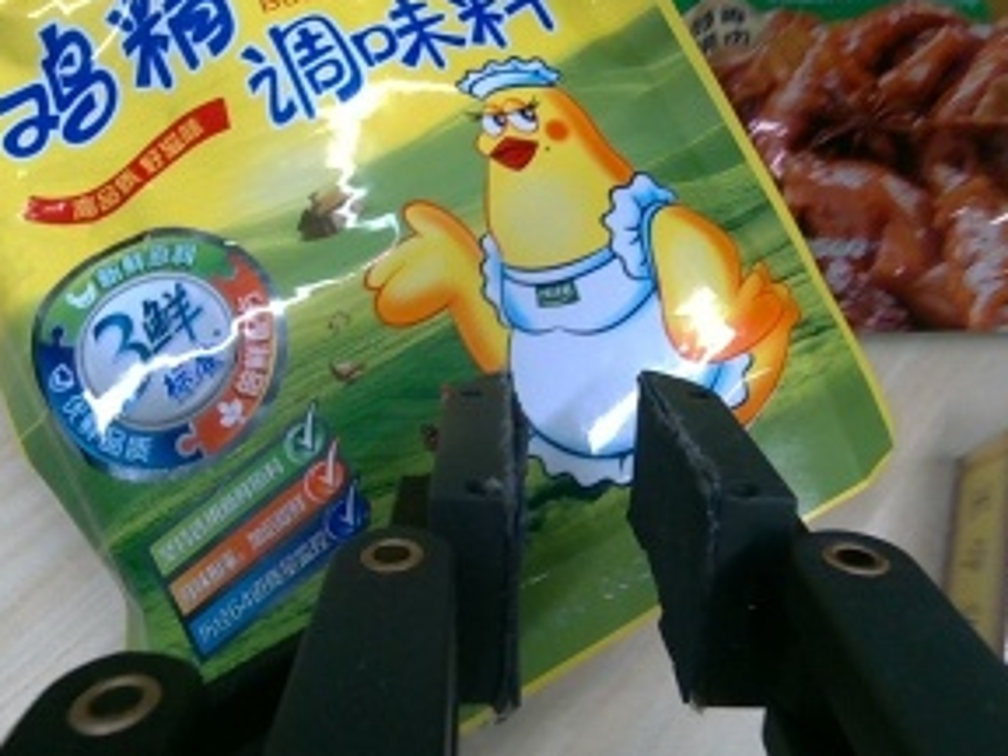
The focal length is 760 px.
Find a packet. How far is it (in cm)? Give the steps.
Pixel: (285, 194)
Endpoints: (18, 430), (699, 56)
Size in pixels = sqrt((699 - 18)**2 + (430 - 56)**2) = 777 px
Actual size ~ 14.1 cm
Distance from the camera = focal length * actual size / size in pixels = 760 * 14.1 / 777 = 13.8 cm
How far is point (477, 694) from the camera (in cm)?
7.8
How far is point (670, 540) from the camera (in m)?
0.086
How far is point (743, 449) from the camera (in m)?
0.081
